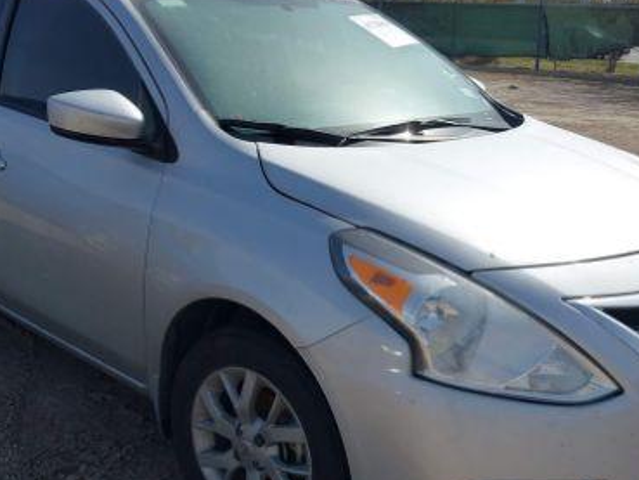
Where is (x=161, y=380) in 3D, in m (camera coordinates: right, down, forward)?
(-0.50, 0.44, 2.80)

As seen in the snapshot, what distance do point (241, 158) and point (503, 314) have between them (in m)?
0.93

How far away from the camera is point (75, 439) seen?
3277 mm

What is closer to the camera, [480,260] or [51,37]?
[480,260]

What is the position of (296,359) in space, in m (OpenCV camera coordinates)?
(-0.06, 0.31, 2.34)

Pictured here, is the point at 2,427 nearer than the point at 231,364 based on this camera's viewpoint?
No

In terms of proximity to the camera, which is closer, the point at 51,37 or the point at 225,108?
the point at 225,108

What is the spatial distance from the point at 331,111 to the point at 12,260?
1351 millimetres

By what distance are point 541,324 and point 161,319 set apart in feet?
3.83

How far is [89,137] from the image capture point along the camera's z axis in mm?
2773

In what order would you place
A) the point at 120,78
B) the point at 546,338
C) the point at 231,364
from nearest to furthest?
1. the point at 546,338
2. the point at 231,364
3. the point at 120,78

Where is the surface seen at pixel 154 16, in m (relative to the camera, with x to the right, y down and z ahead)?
(-0.57, -0.78, 3.10)

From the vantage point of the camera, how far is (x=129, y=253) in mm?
2792

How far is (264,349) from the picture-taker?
7.87 ft

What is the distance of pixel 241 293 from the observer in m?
2.40

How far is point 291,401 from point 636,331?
884 millimetres

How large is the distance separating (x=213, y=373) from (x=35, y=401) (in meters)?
1.33

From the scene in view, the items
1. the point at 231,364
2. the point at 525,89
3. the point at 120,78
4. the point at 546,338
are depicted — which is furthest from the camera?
the point at 525,89

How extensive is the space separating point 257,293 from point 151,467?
1079 mm

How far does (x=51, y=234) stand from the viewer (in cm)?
311

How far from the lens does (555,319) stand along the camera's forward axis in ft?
6.96

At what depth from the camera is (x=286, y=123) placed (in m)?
2.89

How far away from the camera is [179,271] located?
260 cm
